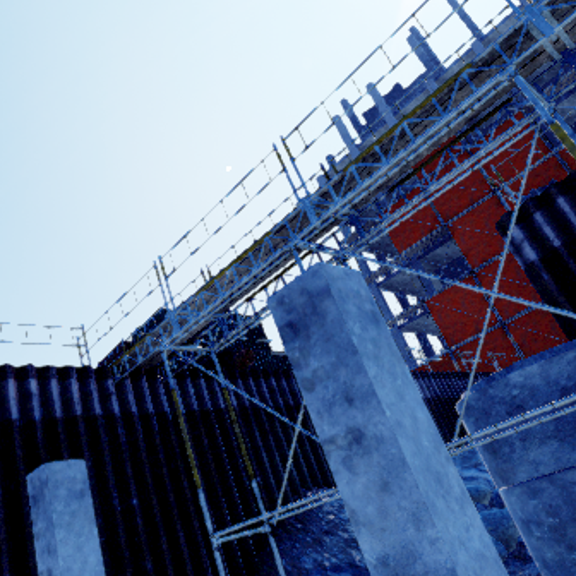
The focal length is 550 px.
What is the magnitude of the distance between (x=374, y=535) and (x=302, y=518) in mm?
11913

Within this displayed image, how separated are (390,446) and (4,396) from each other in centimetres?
959

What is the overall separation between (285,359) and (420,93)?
31129mm

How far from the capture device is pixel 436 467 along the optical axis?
13.3 feet

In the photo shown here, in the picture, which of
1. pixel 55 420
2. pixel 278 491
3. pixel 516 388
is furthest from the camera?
pixel 278 491

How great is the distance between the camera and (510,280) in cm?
3901

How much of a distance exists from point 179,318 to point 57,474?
17.4 ft

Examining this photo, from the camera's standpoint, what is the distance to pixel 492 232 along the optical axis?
40.1 meters

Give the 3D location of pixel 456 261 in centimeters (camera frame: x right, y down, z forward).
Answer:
(1320, -218, 4789)

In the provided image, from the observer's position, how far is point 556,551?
8.95 m

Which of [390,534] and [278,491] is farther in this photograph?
[278,491]

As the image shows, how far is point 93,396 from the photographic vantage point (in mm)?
12255

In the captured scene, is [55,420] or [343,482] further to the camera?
[55,420]

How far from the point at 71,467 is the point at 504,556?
11.2 metres

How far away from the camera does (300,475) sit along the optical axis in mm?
16225

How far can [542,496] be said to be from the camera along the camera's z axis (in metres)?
9.02

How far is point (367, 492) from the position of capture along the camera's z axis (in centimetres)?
398

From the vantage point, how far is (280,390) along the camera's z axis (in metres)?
17.6

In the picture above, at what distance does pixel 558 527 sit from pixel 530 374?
220 cm

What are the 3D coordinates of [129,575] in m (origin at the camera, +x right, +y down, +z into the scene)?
(-3.26, 5.82, 10.77)

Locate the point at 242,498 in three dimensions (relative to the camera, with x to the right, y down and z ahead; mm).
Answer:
(-1275, 5406, 14183)

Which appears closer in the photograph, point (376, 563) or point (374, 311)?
point (376, 563)

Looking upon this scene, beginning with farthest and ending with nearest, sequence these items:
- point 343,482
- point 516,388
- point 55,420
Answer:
point 55,420 > point 516,388 > point 343,482
